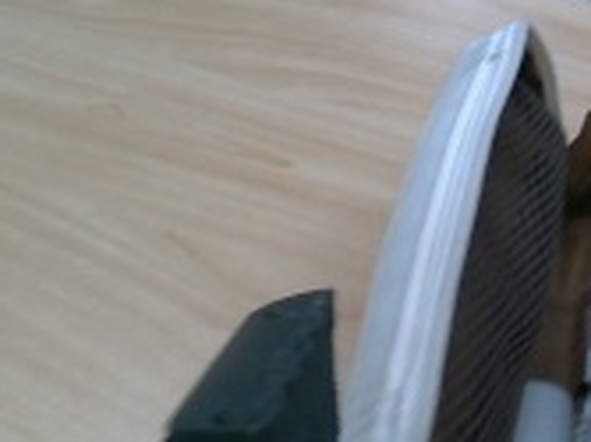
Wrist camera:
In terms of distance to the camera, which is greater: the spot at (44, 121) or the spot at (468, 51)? the spot at (44, 121)
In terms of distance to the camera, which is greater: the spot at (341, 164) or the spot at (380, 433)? the spot at (341, 164)
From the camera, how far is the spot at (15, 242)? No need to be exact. 14 inches
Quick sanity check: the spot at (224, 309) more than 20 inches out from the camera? nope
